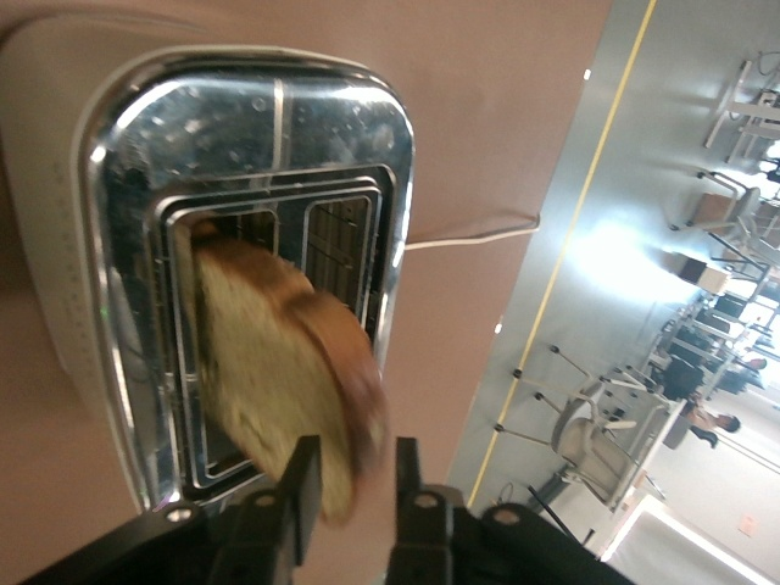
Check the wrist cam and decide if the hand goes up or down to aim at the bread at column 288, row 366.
up
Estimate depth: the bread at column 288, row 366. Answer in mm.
around 161mm
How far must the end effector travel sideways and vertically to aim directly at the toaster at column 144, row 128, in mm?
left by 70mm, then up by 114mm
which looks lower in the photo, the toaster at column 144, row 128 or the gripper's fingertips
the gripper's fingertips
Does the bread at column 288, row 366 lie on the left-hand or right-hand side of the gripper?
left
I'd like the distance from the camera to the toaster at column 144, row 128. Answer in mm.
around 151mm
